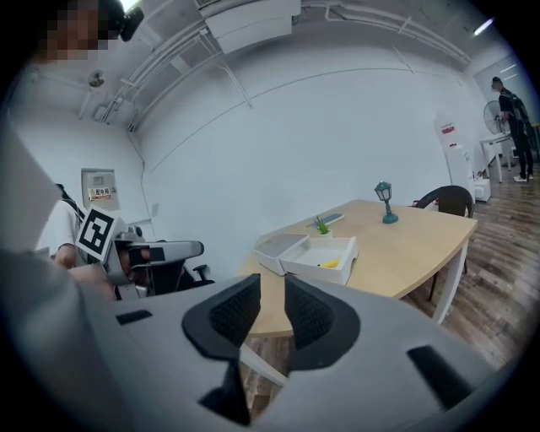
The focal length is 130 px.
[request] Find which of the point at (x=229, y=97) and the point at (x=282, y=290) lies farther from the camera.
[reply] My answer is the point at (x=229, y=97).
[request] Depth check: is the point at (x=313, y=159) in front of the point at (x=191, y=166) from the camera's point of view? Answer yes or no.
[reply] yes
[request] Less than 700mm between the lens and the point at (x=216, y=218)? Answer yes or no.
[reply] no
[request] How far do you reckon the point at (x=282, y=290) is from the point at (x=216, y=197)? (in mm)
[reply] Straight line: 1174mm.
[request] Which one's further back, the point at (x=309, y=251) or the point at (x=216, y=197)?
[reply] Looks like the point at (x=216, y=197).
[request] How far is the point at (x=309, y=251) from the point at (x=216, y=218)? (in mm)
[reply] It comes to 1099mm.
